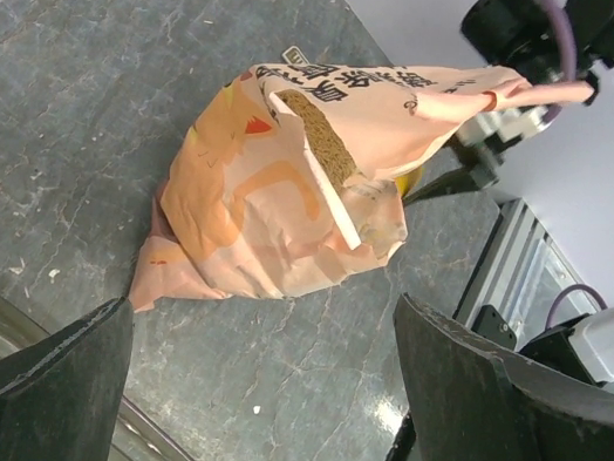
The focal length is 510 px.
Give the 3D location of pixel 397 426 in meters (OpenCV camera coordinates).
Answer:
(0.094, 0.205, 0.531)

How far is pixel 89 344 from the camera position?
0.11 metres

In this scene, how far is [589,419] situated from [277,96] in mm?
223

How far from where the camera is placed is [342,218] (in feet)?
0.87

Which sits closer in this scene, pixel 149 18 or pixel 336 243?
pixel 336 243

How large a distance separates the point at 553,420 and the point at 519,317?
0.69 meters

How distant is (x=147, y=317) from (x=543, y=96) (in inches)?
12.38

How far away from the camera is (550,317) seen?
2.417 ft

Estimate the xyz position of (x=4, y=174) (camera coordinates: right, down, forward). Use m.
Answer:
(-0.225, -0.042, 0.359)

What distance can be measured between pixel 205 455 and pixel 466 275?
0.41 metres

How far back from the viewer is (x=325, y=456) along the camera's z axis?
1.531 ft

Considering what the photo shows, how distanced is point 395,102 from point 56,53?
0.31 metres

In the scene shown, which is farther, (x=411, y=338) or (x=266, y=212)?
(x=266, y=212)

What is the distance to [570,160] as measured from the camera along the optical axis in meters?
0.72

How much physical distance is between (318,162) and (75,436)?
0.19 meters

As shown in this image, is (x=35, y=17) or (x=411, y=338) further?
(x=35, y=17)

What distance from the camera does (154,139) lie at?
1.449 feet

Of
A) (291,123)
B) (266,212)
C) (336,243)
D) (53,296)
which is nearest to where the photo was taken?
(291,123)

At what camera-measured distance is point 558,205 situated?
77.3 cm

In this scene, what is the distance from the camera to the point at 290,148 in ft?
0.93

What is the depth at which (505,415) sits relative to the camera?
0.08 metres

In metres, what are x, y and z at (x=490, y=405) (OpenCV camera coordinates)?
(0.031, 0.030, 0.088)

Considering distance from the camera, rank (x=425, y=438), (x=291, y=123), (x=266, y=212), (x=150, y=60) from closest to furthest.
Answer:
1. (x=425, y=438)
2. (x=291, y=123)
3. (x=266, y=212)
4. (x=150, y=60)
